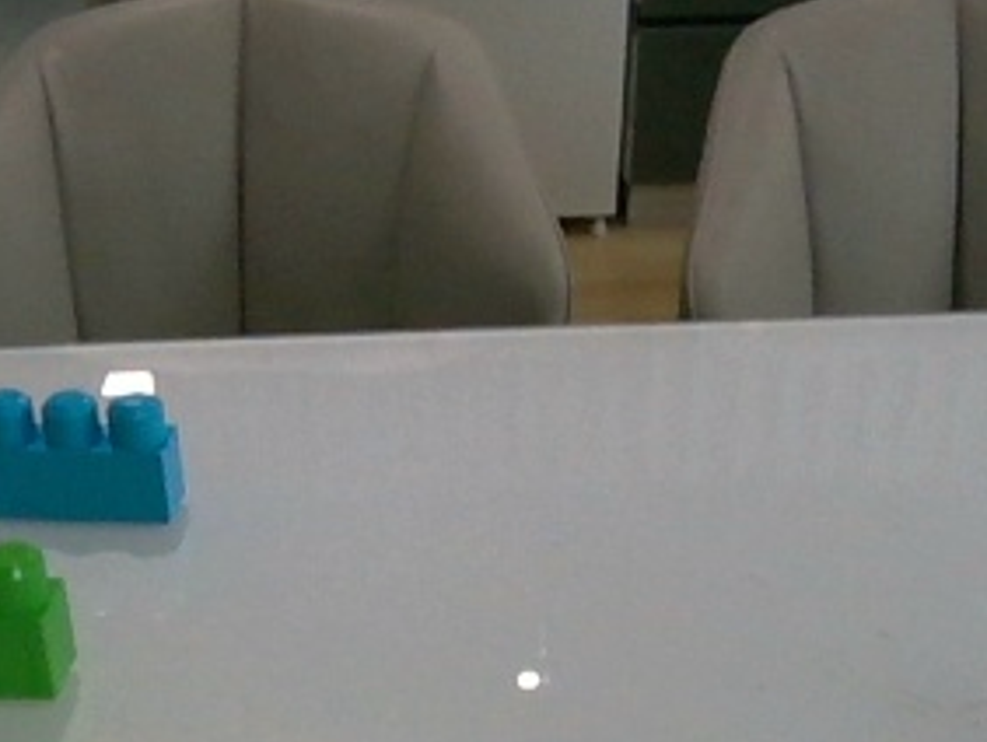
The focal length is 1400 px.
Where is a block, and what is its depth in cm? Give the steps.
Pixel: (50, 467)
Opposite edges: (76, 521), (82, 395)
Span in the image = √((82 - 76)² + (521 - 395)²) = 126 px
True span ≈ 6.2 cm
Depth = focal length × true span / span in the image = 1400 × 6.2 / 126 = 68.9 cm
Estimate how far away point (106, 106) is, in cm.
104.9
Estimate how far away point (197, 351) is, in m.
0.900
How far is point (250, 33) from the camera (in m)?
1.052
